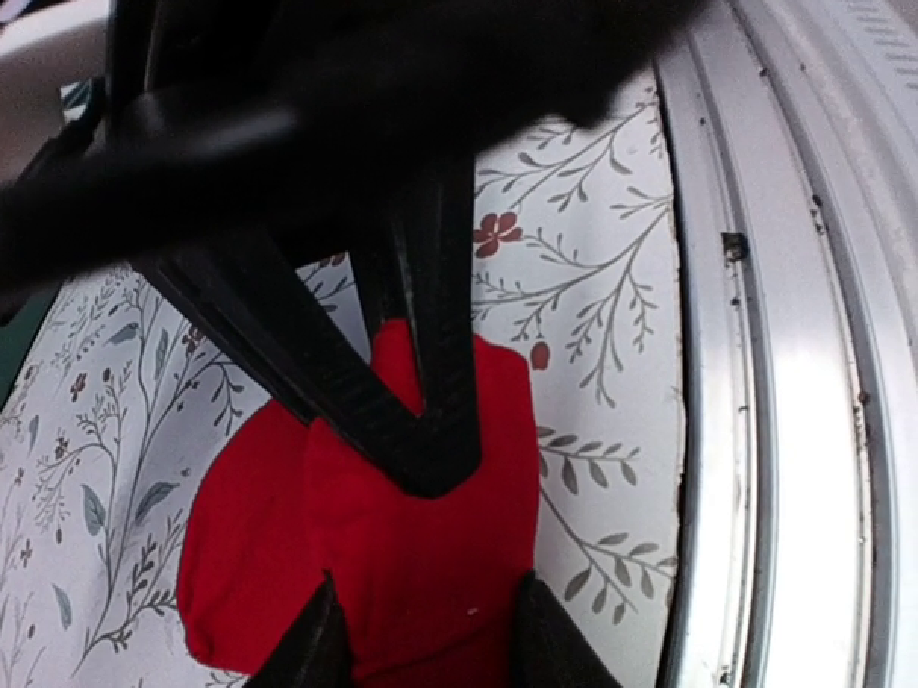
Question: If I tell someone standing where the camera is to look right of the socks seen at (406, 561) to find the metal rail seen at (800, 364), is that correct advice?
Answer: yes

Question: So that the arms' paths don't cross, which object should the left-hand arm in the image handle, the metal rail seen at (800, 364) or the socks seen at (406, 561)?
Answer: the socks

